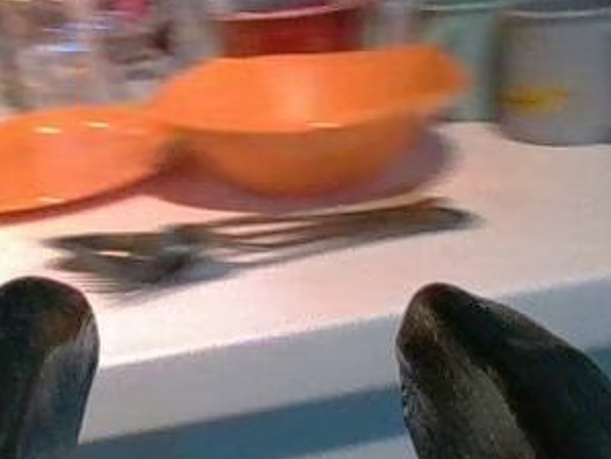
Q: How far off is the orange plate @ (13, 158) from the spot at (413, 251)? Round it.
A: Straight line: 0.34 m.
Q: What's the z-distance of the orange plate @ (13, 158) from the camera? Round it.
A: 0.60 m or so.
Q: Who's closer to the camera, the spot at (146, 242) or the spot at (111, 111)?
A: The spot at (146, 242) is closest.
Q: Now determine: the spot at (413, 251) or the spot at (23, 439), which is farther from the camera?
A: The spot at (413, 251) is the farther one.
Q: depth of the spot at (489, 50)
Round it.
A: I'd say 0.56 m.
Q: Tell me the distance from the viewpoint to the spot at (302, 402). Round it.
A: Somewhere near 0.35 m.
